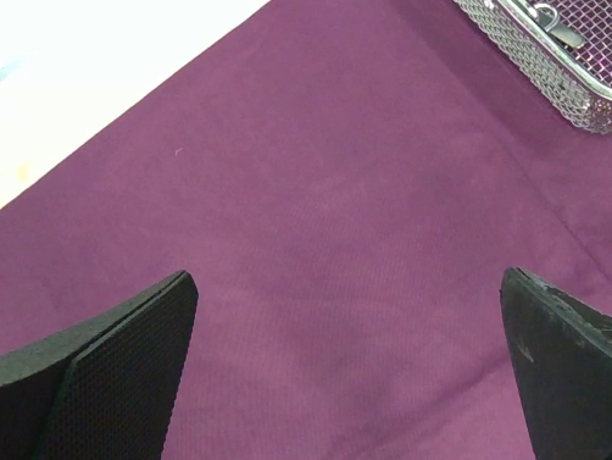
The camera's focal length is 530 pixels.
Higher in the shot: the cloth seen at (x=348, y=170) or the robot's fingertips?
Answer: the cloth seen at (x=348, y=170)
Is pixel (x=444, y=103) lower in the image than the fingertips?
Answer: no
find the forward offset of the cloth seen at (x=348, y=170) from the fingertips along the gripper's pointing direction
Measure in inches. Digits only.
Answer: 6.5
